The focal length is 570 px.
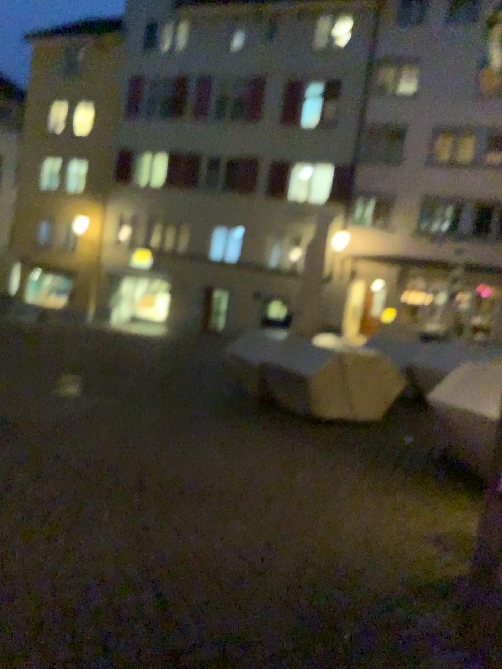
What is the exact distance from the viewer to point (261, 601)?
239 centimetres

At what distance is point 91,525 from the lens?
2941 millimetres

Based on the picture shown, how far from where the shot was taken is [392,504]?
365cm

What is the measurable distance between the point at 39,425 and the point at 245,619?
2986 mm

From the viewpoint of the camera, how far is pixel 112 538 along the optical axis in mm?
2814

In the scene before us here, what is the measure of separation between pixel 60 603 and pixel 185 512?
1.07m

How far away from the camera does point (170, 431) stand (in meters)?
4.83

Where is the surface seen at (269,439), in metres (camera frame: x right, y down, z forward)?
(0.17, 0.97, 4.90)

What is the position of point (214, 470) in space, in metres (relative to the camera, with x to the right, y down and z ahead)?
(-0.25, 1.00, 3.97)

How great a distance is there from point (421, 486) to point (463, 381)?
1.11 metres

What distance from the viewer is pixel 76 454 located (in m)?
4.06

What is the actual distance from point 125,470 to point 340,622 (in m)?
1.95

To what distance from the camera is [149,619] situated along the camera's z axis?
2.16 m

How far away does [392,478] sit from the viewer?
4.17 metres

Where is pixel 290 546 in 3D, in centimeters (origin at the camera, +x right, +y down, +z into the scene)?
(21, 114, 294)

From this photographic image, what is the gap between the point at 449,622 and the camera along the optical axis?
2371 mm
